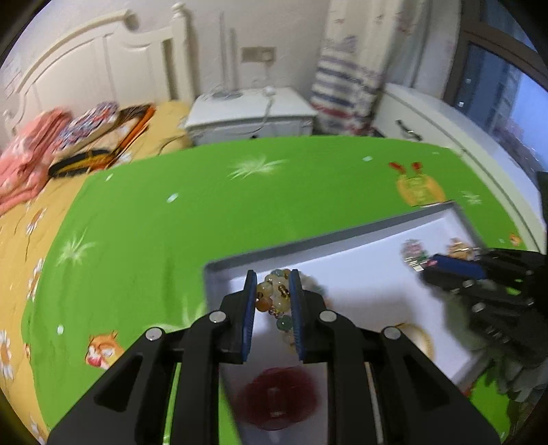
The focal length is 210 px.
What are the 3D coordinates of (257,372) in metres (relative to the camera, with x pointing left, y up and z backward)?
(0.011, -0.101, -0.119)

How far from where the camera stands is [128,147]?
2.064 ft

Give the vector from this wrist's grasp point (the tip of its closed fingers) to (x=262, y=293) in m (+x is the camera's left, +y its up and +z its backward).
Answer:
(0.006, -0.007, 0.007)

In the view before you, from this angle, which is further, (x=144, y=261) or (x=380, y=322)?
(x=144, y=261)

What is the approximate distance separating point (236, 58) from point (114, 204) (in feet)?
3.37

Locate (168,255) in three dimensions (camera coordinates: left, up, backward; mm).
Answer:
(97, -28, -177)

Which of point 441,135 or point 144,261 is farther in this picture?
point 441,135

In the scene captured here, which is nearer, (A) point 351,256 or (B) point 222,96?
(A) point 351,256

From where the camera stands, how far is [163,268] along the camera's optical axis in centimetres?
16.9

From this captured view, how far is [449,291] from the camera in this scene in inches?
4.72

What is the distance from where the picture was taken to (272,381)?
0.337ft

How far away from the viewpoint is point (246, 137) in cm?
77.8

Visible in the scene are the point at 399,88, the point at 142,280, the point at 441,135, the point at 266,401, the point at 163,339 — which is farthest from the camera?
the point at 399,88

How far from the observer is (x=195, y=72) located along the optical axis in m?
0.83

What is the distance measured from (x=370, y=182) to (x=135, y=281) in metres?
0.29

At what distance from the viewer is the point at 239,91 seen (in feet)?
2.98

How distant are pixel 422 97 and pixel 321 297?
2.586ft

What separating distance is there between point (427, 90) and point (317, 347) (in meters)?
1.06

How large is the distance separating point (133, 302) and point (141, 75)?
1150mm

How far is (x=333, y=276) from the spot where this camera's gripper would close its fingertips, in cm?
6.1

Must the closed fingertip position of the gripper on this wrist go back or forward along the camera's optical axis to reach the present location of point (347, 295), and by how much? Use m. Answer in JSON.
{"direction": "forward", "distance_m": 0.025}

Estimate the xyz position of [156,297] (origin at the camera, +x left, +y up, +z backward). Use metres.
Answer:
(0.099, -0.061, -0.151)

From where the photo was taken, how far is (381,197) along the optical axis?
0.23m

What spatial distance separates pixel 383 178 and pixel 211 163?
0.23 metres

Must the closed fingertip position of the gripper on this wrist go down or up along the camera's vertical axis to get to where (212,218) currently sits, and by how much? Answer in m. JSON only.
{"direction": "up", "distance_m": 0.042}

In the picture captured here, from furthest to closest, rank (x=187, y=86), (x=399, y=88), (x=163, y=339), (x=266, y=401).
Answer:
1. (x=187, y=86)
2. (x=399, y=88)
3. (x=266, y=401)
4. (x=163, y=339)

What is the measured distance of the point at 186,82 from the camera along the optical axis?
0.83 meters
